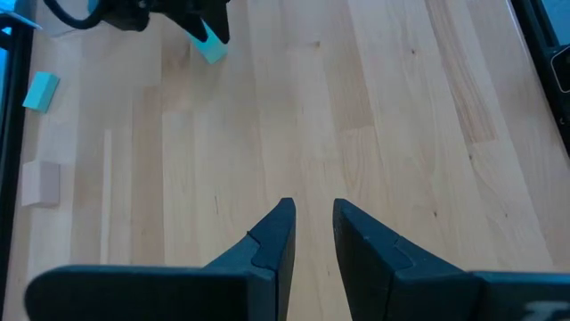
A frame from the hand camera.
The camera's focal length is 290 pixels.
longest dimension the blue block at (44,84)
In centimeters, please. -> 6.0 cm
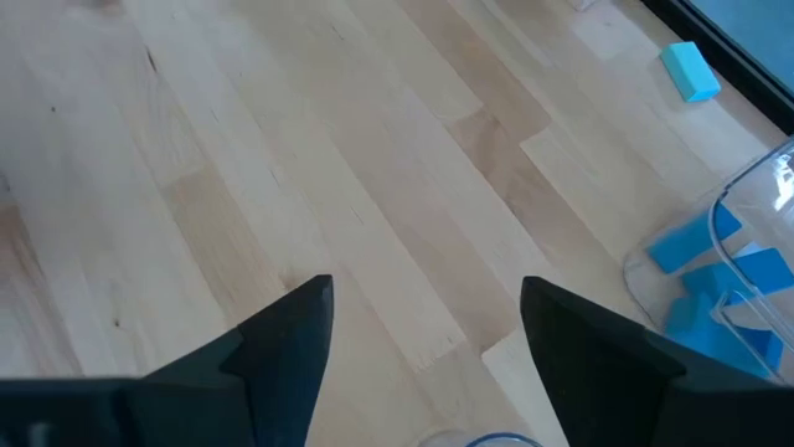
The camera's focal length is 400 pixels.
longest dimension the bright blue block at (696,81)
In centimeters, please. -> 6.5 cm
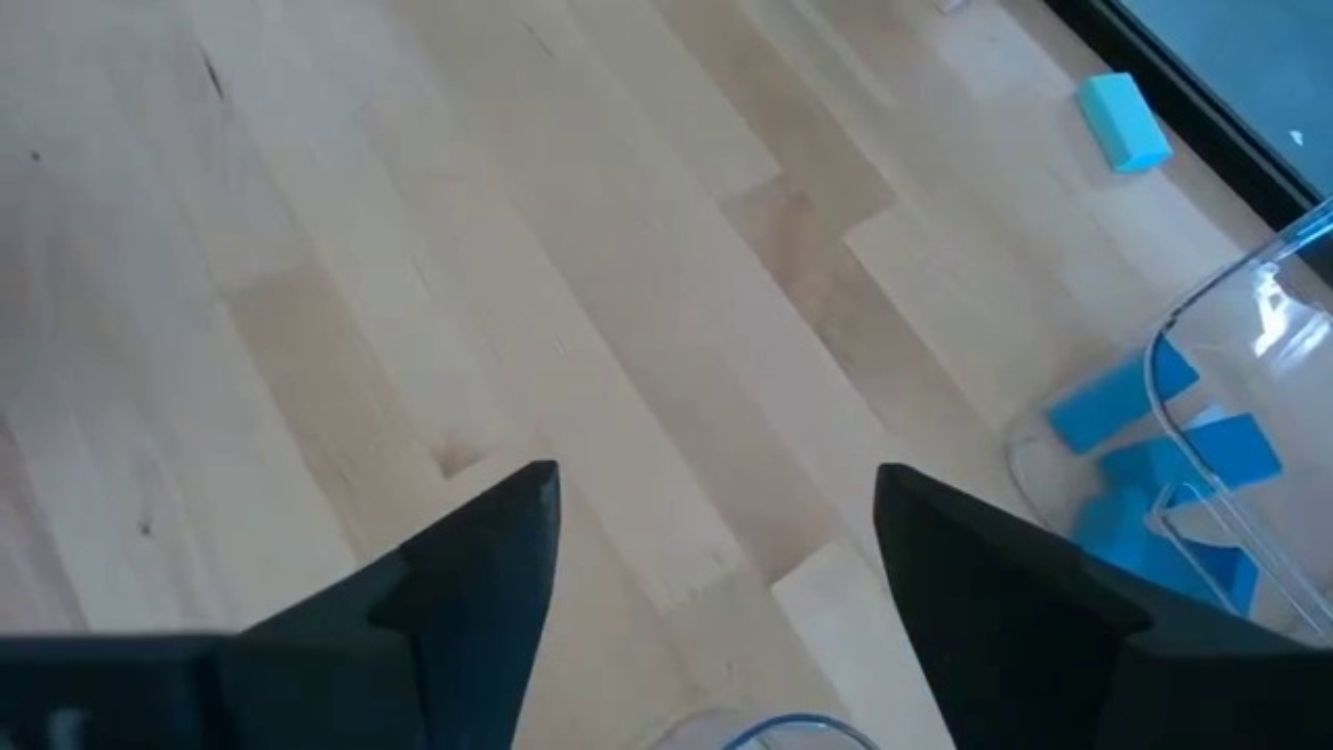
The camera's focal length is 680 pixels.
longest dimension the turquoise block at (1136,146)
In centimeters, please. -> 6.3 cm
